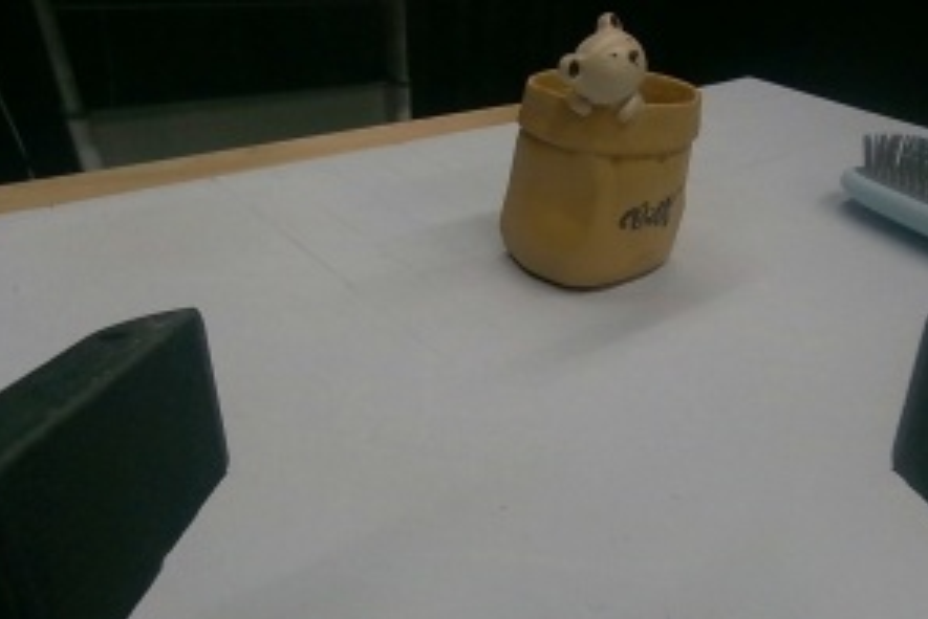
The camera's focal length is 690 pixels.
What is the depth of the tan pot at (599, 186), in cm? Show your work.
Actual size ≈ 7.2 cm
Edges: (578, 286), (611, 110)
Size in the image = √((611 − 578)² + (286 − 110)²) = 179 px
Depth = focal length × actual size / size in the image = 690 × 7.2 / 179 = 27.8 cm
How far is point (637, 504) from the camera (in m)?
0.198
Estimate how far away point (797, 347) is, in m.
0.275
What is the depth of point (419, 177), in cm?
40.3
